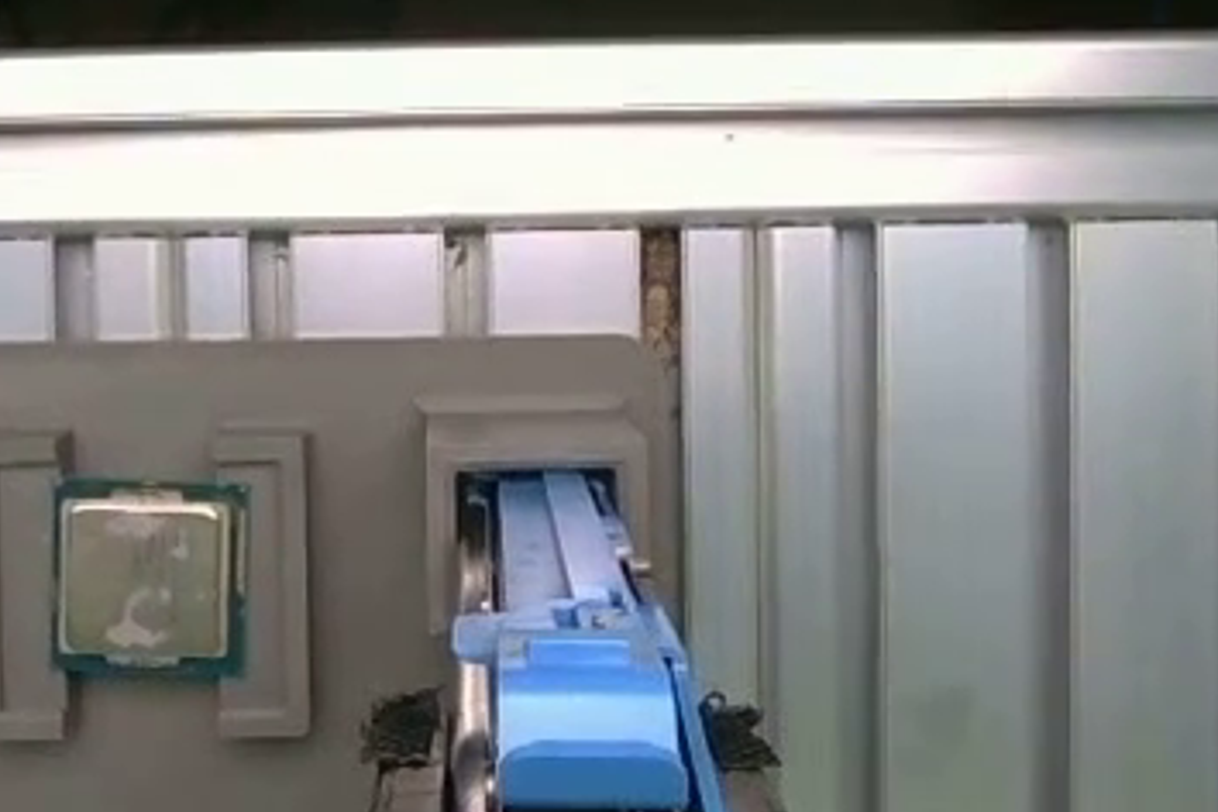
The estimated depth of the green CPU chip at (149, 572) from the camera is 25.5 centimeters.
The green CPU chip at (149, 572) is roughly 3.4 centimeters across.
